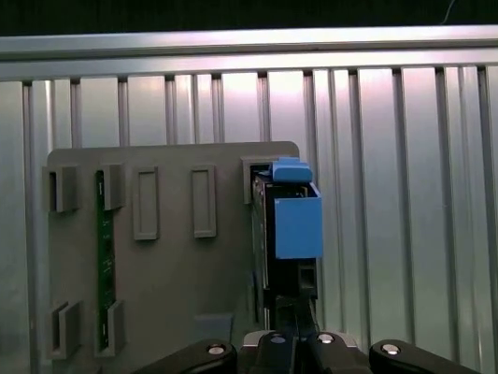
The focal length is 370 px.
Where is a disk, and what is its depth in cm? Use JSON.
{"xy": [293, 224], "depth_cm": 15.7}
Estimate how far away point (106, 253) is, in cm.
28.5
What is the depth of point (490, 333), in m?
0.323
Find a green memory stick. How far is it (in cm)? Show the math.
Location: (105, 244)
Endpoints: (104, 178), (106, 348)
Apparent span = √((106 - 104)² + (348 - 178)²) = 170 px
Real span ≈ 12.9 cm
Depth = focal length × real span / apparent span = 370 × 12.9 / 170 = 28.1 cm
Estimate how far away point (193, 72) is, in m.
0.316
